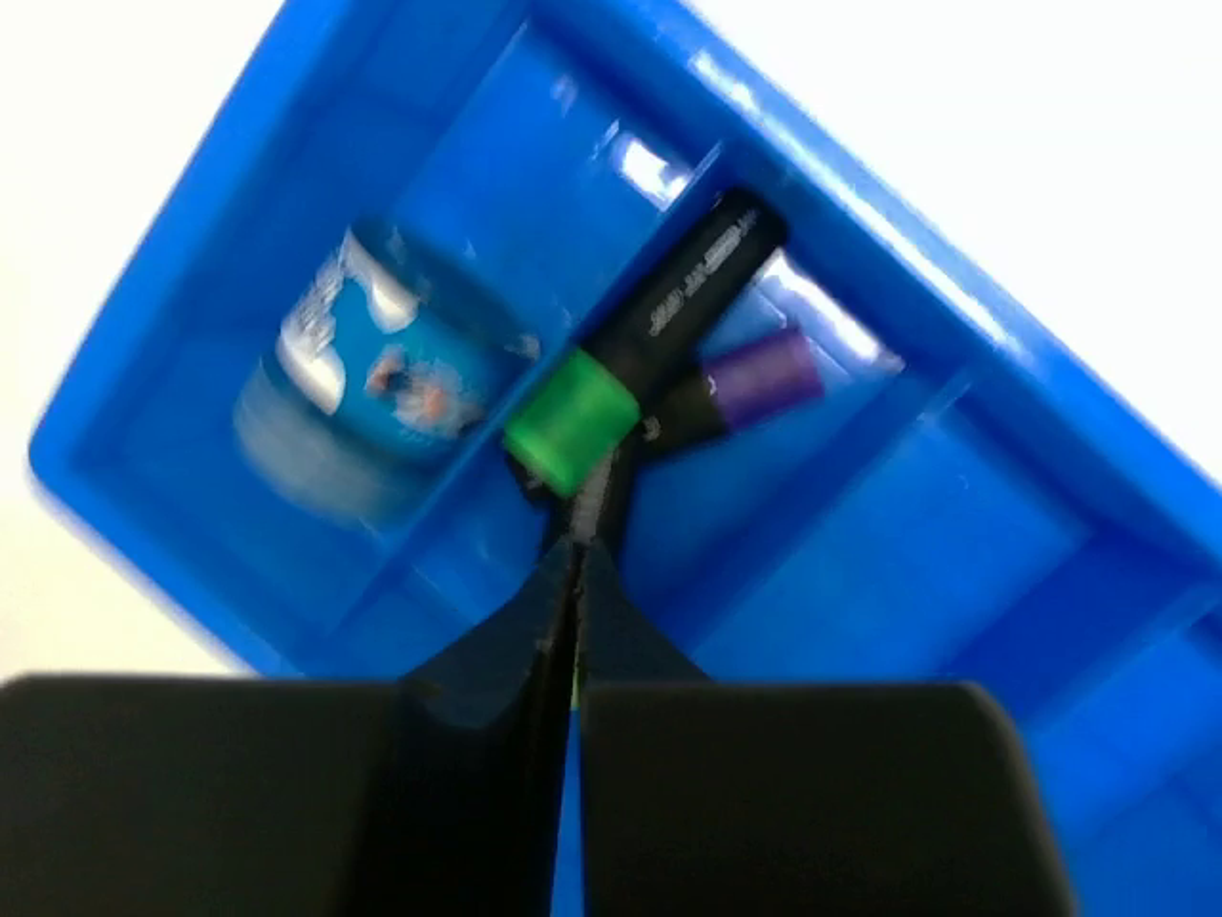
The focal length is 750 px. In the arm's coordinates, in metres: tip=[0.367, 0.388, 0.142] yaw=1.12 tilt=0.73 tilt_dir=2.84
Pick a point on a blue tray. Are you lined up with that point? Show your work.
Blue tray: pixel (191, 287)
Where the gripper would land if lowered straight down: (632, 475)
Gap right in the image: about -0.114 m
Gap up in the image: about 0.056 m
Image right, in the arm's axes = (cos(yaw), sin(yaw)) = (cos(1.12), sin(1.12)) = (0.436, 0.900)
Image up, in the arm's axes = (-sin(yaw), cos(yaw)) = (-0.900, 0.436)
Move = gap right * image right + gap up * image up = -0.114 * (0.436, 0.900) + 0.056 * (-0.900, 0.436) = (-0.100, -0.078) m
Target = tip + move = (0.367, 0.388) + (-0.100, -0.078) = (0.267, 0.310) m
Length of the move = sqrt((-0.100)^2 + (-0.078)^2) = 0.127 m
Lined up (within 0.02 m)? 0.127 >= 0.02, so no
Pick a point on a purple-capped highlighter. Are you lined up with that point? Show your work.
Purple-capped highlighter: pixel (758, 375)
Where the gripper would land if lowered straight down: (632, 475)
Gap right in the image: about 0.038 m
Gap up in the image: about 0.032 m
Image right, in the arm's axes = (cos(yaw), sin(yaw)) = (cos(1.12), sin(1.12)) = (0.436, 0.900)
Image up, in the arm's axes = (-sin(yaw), cos(yaw)) = (-0.900, 0.436)
Move = gap right * image right + gap up * image up = 0.038 * (0.436, 0.900) + 0.032 * (-0.900, 0.436) = (-0.012, 0.048) m
Target = tip + move = (0.367, 0.388) + (-0.012, 0.048) = (0.355, 0.436) m
Length of the move = sqrt((-0.012)^2 + 0.048^2) = 0.049 m
Lined up (within 0.02 m)? 0.049 >= 0.02, so no
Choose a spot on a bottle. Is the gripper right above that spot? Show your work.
Bottle: pixel (373, 383)
Where the gripper would land if lowered straight down: (632, 475)
Gap right in the image: about -0.066 m
Gap up in the image: about 0.030 m
Image right, in the arm's axes = (cos(yaw), sin(yaw)) = (cos(1.12), sin(1.12)) = (0.436, 0.900)
Image up, in the arm's axes = (-sin(yaw), cos(yaw)) = (-0.900, 0.436)
Move = gap right * image right + gap up * image up = -0.066 * (0.436, 0.900) + 0.030 * (-0.900, 0.436) = (-0.056, -0.046) m
Target = tip + move = (0.367, 0.388) + (-0.056, -0.046) = (0.311, 0.342) m
Length of the move = sqrt((-0.056)^2 + (-0.046)^2) = 0.072 m
Lined up (within 0.02 m)? 0.072 >= 0.02, so no
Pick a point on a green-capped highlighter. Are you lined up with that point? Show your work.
Green-capped highlighter: pixel (640, 344)
Where the gripper would land if lowered straight down: (632, 475)
Gap right in the image: about 0.004 m
Gap up in the image: about 0.041 m
Image right, in the arm's axes = (cos(yaw), sin(yaw)) = (cos(1.12), sin(1.12)) = (0.436, 0.900)
Image up, in the arm's axes = (-sin(yaw), cos(yaw)) = (-0.900, 0.436)
Move = gap right * image right + gap up * image up = 0.004 * (0.436, 0.900) + 0.041 * (-0.900, 0.436) = (-0.035, 0.021) m
Target = tip + move = (0.367, 0.388) + (-0.035, 0.021) = (0.332, 0.409) m
Length of the move = sqrt((-0.035)^2 + 0.021^2) = 0.041 m
Lined up (within 0.02 m)? 0.041 >= 0.02, so no
